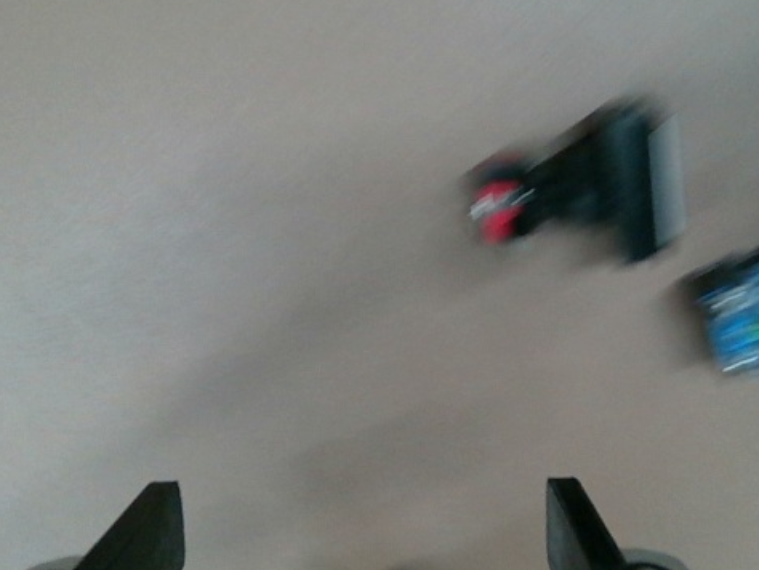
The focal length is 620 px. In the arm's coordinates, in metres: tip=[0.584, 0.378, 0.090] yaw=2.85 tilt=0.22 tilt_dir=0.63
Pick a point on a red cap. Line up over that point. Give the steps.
Red cap: pixel (498, 223)
Spot straight below the gripper: (407, 346)
Offset right in the image ≈ 0.035 m
Offset up in the image ≈ 0.055 m
Image right, in the arm's axes = (cos(yaw), sin(yaw)) = (cos(2.85), sin(2.85)) = (-0.958, 0.287)
Image up, in the arm's axes = (-sin(yaw), cos(yaw)) = (-0.287, -0.958)
Move = offset right × image right + offset up × image up = 0.035 × (-0.958, 0.287) + 0.055 × (-0.287, -0.958) = (-0.049, -0.043) m
New position = tip + move = (0.584, 0.378) + (-0.049, -0.043) = (0.535, 0.335) m
Length of the move = √((-0.049)² + (-0.043)²) = 0.065 m
Lined up to begin with (within 0.02 m)? 0.065 ≥ 0.02, so no
